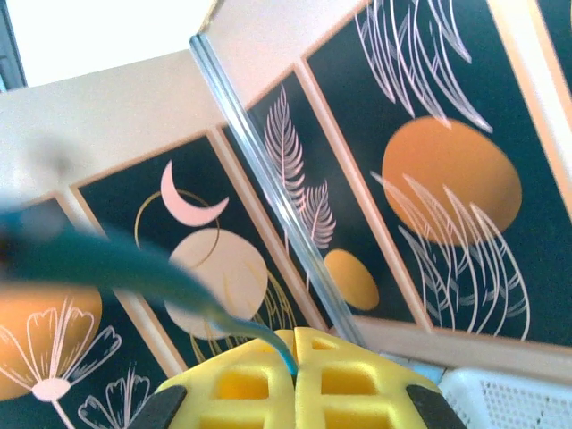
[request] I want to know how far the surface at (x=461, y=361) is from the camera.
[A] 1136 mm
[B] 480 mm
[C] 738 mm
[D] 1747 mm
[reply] C
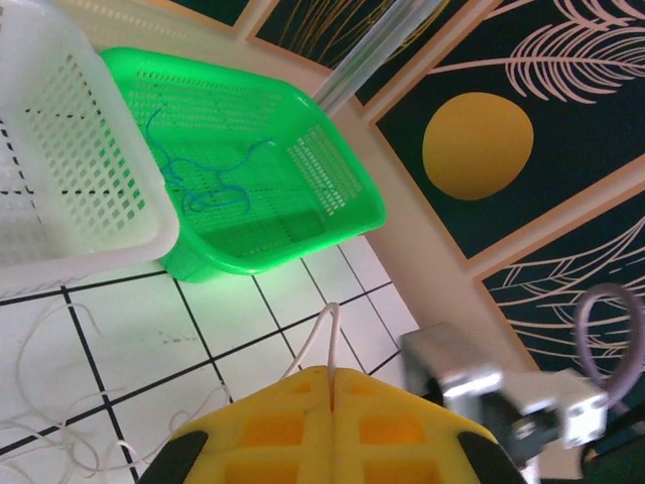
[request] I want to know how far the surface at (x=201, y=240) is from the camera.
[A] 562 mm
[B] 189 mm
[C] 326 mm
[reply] C
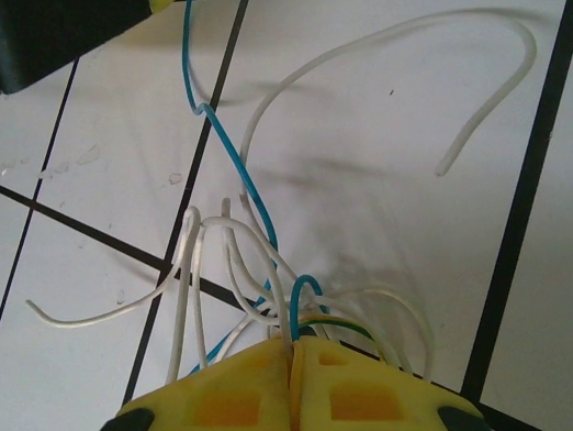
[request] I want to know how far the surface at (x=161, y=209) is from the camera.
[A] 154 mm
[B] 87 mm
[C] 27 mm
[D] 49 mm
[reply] A
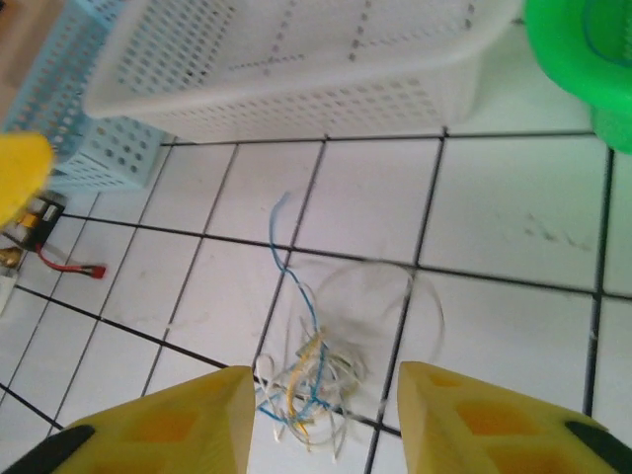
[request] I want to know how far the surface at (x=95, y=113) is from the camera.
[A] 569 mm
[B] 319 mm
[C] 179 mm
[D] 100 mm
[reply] B
